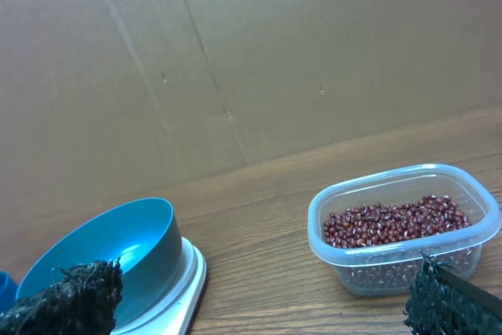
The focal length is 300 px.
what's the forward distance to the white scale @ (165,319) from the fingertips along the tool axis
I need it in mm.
145
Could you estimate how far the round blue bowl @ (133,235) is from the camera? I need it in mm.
405
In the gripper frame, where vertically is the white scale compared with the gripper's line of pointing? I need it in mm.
down by 203
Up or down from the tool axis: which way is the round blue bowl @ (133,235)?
down
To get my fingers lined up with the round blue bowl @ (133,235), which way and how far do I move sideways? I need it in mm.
left by 186
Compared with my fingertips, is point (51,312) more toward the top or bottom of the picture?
bottom
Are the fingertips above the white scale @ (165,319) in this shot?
yes
